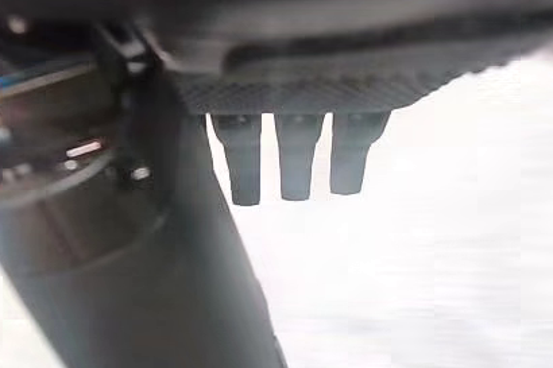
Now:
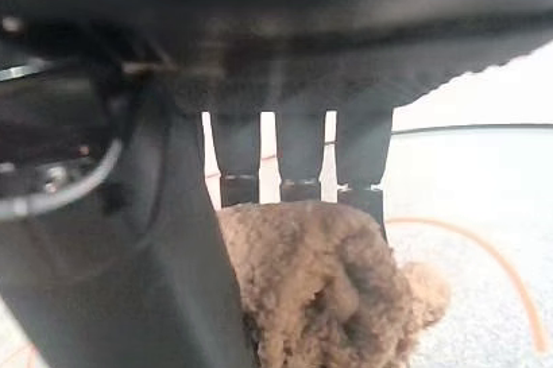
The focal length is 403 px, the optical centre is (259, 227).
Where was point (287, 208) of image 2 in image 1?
moved
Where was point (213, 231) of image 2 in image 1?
moved
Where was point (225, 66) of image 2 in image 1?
on the gripper
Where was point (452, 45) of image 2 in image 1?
on the gripper
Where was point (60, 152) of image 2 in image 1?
on the gripper
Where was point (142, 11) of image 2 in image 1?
on the gripper
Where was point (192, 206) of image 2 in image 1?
on the gripper
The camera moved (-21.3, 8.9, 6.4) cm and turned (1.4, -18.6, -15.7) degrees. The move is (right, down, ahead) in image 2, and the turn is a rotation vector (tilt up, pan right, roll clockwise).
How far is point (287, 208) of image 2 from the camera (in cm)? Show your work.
In image 1: it moved, so can't triangulate
Depth by eye ≈ 10.0 cm
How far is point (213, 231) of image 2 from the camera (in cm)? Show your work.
In image 1: it moved, so can't triangulate
Depth by eye ≈ 6.7 cm
